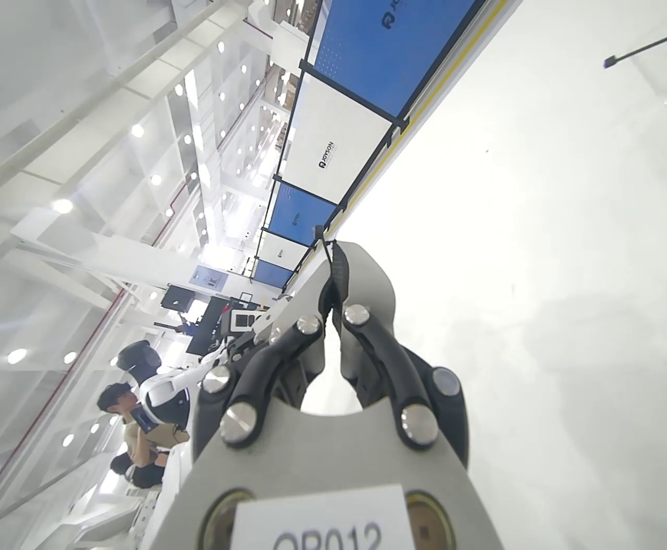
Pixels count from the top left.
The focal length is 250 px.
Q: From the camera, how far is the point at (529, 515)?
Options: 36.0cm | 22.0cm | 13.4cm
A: 13.4cm
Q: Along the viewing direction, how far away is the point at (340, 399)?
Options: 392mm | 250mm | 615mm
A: 392mm
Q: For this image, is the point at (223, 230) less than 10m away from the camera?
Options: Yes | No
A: Yes
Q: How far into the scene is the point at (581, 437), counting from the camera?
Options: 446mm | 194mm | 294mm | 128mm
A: 128mm
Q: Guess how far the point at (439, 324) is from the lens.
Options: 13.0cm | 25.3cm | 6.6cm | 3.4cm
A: 25.3cm
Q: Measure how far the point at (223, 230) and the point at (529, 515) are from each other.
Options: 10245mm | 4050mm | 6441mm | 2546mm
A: 6441mm
